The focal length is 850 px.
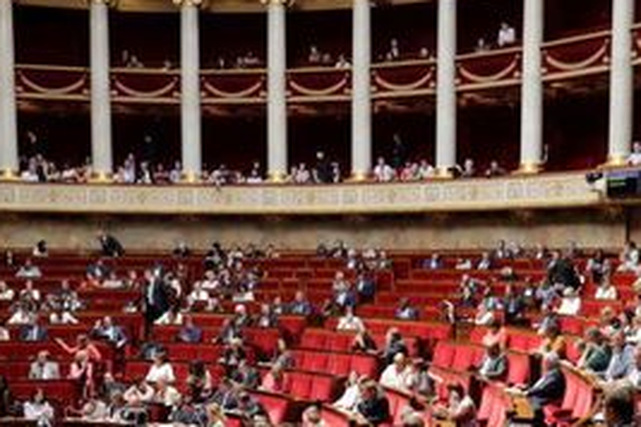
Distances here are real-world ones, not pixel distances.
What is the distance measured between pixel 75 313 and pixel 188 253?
6551 mm

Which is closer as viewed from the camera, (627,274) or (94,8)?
(627,274)

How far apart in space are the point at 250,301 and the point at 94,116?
945cm

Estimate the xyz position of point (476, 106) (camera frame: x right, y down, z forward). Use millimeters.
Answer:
(4362, -2970, 23585)

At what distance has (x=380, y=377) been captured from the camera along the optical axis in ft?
36.6

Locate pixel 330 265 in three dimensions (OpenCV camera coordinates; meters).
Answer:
(0.26, 1.21, 19.93)

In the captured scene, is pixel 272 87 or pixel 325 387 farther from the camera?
pixel 272 87

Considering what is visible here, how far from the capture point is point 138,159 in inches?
1061

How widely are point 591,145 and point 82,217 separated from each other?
13559 mm

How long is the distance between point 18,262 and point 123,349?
7.40 meters

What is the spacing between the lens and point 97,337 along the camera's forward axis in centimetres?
1515

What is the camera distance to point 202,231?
23.9 meters

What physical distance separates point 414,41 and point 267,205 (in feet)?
21.8

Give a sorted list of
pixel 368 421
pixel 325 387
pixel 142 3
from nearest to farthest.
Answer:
pixel 368 421 → pixel 325 387 → pixel 142 3

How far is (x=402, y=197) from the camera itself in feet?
69.6

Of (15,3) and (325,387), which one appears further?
(15,3)

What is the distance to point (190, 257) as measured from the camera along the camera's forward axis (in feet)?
73.2

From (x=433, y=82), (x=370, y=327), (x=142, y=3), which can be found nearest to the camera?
(x=370, y=327)

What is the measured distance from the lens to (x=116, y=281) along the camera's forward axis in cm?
1921

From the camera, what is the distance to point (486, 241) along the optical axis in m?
20.5

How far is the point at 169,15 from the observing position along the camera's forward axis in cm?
2721

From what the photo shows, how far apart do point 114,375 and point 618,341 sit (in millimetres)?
8845

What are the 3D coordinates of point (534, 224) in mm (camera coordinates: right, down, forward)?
(4993, 240, 19450)
